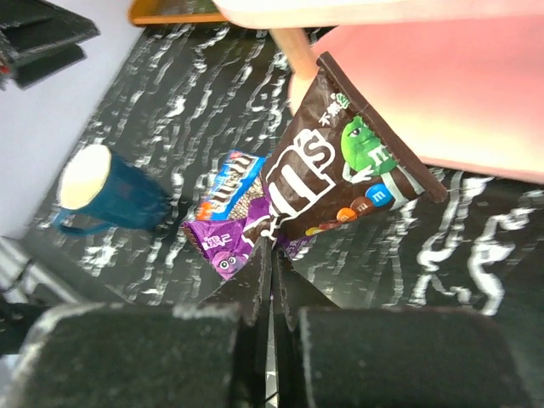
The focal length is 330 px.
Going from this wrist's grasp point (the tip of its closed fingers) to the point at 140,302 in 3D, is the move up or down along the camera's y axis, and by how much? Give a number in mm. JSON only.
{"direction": "down", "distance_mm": 102}

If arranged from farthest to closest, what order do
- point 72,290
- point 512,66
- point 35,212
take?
point 35,212 > point 72,290 > point 512,66

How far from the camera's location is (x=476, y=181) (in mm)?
298

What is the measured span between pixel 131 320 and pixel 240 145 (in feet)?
1.392

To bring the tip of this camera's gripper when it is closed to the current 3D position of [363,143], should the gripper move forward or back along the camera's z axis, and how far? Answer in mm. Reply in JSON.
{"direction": "back", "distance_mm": 40}

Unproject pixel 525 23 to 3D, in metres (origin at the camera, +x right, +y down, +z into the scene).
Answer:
(0.228, -0.168, 0.301)

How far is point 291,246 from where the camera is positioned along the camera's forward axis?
0.150m

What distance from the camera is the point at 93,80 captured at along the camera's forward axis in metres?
0.680

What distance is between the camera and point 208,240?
15.8 centimetres

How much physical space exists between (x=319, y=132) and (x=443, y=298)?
227 millimetres

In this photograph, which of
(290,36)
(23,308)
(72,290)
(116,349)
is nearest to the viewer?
(116,349)

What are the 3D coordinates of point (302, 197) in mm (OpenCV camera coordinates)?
(10, -4, 125)

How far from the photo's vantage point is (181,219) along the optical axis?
1.457 feet

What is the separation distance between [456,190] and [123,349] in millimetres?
327

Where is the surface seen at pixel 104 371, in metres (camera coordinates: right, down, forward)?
(-0.016, 0.015, 0.031)

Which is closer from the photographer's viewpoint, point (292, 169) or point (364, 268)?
point (292, 169)

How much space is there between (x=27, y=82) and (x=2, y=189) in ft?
1.235

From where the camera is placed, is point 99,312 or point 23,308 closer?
point 99,312

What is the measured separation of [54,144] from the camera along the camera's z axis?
660mm

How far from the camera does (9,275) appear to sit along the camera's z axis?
22.90 inches

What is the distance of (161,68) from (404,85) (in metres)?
0.453

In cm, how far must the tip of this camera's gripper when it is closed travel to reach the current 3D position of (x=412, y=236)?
20.3

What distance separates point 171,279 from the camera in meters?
0.415

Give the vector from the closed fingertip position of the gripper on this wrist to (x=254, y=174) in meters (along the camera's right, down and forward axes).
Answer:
(-0.023, -0.058, 0.243)

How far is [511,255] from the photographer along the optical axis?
0.267m

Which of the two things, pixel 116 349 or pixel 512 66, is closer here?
pixel 116 349

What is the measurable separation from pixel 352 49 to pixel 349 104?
1.048 ft
